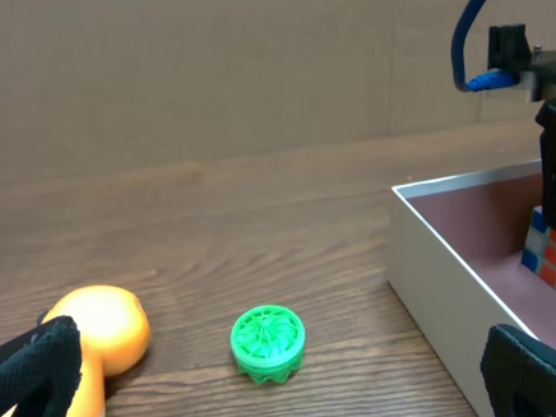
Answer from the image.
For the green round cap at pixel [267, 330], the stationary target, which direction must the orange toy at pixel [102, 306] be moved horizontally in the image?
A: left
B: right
B: right
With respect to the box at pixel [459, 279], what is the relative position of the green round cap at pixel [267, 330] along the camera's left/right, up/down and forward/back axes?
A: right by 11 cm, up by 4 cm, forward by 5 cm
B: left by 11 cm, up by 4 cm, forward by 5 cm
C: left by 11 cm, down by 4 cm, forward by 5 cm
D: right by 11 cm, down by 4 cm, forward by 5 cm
C: left by 11 cm, down by 4 cm, forward by 5 cm
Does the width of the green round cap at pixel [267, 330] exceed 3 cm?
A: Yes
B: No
A: Yes
